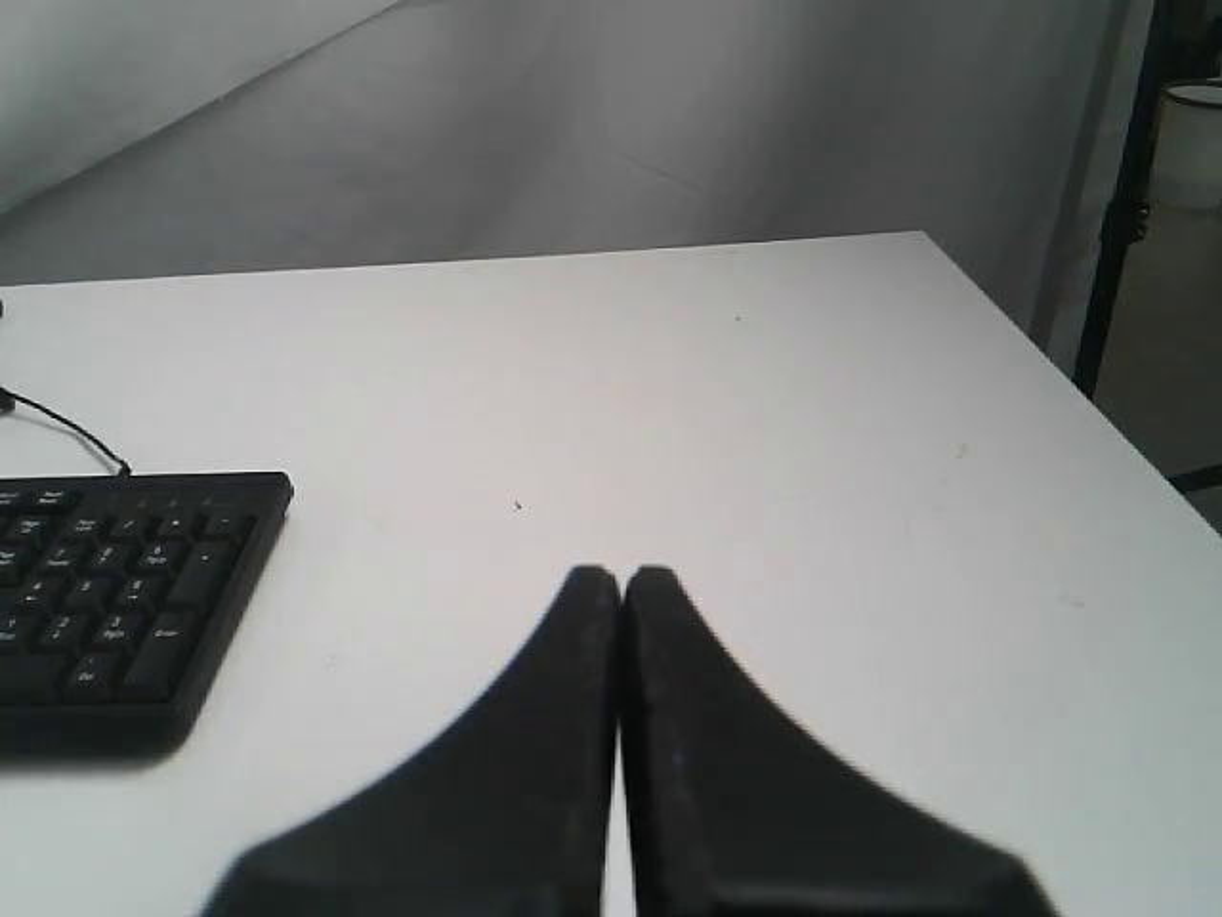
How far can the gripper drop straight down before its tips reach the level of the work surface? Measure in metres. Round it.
0.17 metres
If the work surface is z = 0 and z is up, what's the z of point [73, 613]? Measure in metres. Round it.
0.02 metres
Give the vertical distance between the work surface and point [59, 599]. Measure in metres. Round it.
0.02 metres
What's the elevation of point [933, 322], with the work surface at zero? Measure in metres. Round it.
0.00 metres
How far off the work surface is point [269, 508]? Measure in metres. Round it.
0.02 metres
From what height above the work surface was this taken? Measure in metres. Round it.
0.26 metres
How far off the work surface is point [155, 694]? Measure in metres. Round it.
0.02 metres
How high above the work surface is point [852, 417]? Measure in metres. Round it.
0.00 metres
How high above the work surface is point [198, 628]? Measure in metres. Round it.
0.02 metres
